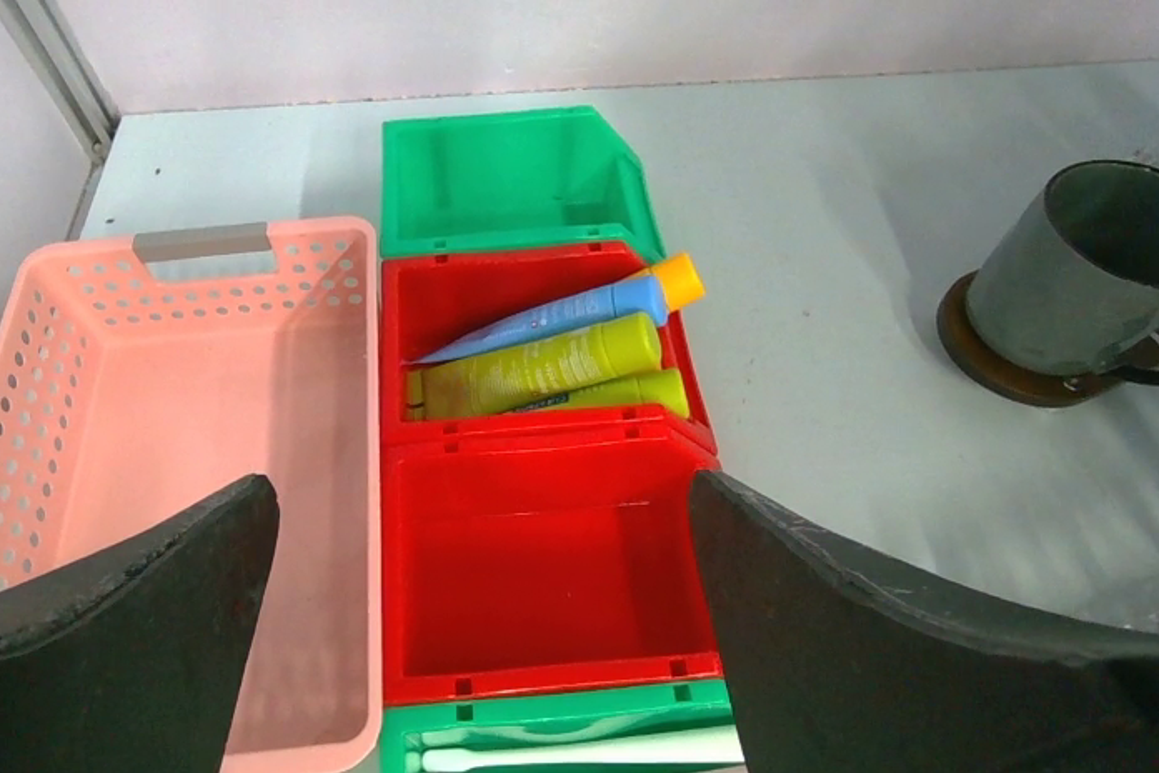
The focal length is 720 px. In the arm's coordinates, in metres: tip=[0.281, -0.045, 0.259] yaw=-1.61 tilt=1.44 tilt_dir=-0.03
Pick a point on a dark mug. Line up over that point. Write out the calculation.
Dark mug: at (1078, 292)
Where the gripper would land: (504, 671)
Error right in the picture: about 0.296 m
Error up in the picture: about 0.178 m
Picture right, in the arm's axes = (cos(yaw), sin(yaw)) = (cos(-1.61), sin(-1.61)) = (-0.039, -0.999)
Picture up, in the arm's axes = (-sin(yaw), cos(yaw)) = (0.999, -0.039)
Move = error right * picture right + error up * picture up = 0.296 * (-0.039, -0.999) + 0.178 * (0.999, -0.039) = (0.166, -0.303) m
Target = tip + move = (0.281, -0.045) + (0.166, -0.303) = (0.447, -0.348) m
Length of the move = sqrt(0.166^2 + (-0.303)^2) = 0.345 m
Lined up to begin with (within 0.02 m)? 0.345 >= 0.02, so no
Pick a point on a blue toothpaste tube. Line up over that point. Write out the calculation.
Blue toothpaste tube: at (603, 304)
Where the gripper would land: (504, 671)
Error right in the picture: about 0.056 m
Error up in the picture: about 0.186 m
Picture right, in the arm's axes = (cos(yaw), sin(yaw)) = (cos(-1.61), sin(-1.61)) = (-0.039, -0.999)
Picture up, in the arm's axes = (-sin(yaw), cos(yaw)) = (0.999, -0.039)
Move = error right * picture right + error up * picture up = 0.056 * (-0.039, -0.999) + 0.186 * (0.999, -0.039) = (0.184, -0.063) m
Target = tip + move = (0.281, -0.045) + (0.184, -0.063) = (0.465, -0.108) m
Length of the move = sqrt(0.184^2 + (-0.063)^2) = 0.194 m
Lined up to begin with (within 0.02 m)? 0.194 >= 0.02, so no
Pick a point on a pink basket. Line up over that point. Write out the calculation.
Pink basket: at (167, 387)
Where the gripper would land: (504, 671)
Error right in the picture: about -0.220 m
Error up in the picture: about 0.193 m
Picture right, in the arm's axes = (cos(yaw), sin(yaw)) = (cos(-1.61), sin(-1.61)) = (-0.039, -0.999)
Picture up, in the arm's axes = (-sin(yaw), cos(yaw)) = (0.999, -0.039)
Move = error right * picture right + error up * picture up = -0.220 * (-0.039, -0.999) + 0.193 * (0.999, -0.039) = (0.201, 0.212) m
Target = tip + move = (0.281, -0.045) + (0.201, 0.212) = (0.482, 0.167) m
Length of the move = sqrt(0.201^2 + 0.212^2) = 0.292 m
Lined up to begin with (within 0.02 m)? 0.292 >= 0.02, so no
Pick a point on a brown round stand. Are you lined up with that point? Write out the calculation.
Brown round stand: at (1039, 390)
Where the gripper would land: (504, 671)
Error right in the picture: about 0.312 m
Error up in the picture: about 0.161 m
Picture right, in the arm's axes = (cos(yaw), sin(yaw)) = (cos(-1.61), sin(-1.61)) = (-0.039, -0.999)
Picture up, in the arm's axes = (-sin(yaw), cos(yaw)) = (0.999, -0.039)
Move = error right * picture right + error up * picture up = 0.312 * (-0.039, -0.999) + 0.161 * (0.999, -0.039) = (0.149, -0.318) m
Target = tip + move = (0.281, -0.045) + (0.149, -0.318) = (0.430, -0.363) m
Length of the move = sqrt(0.149^2 + (-0.318)^2) = 0.351 m
Lined up (within 0.02 m)? 0.351 >= 0.02, so no
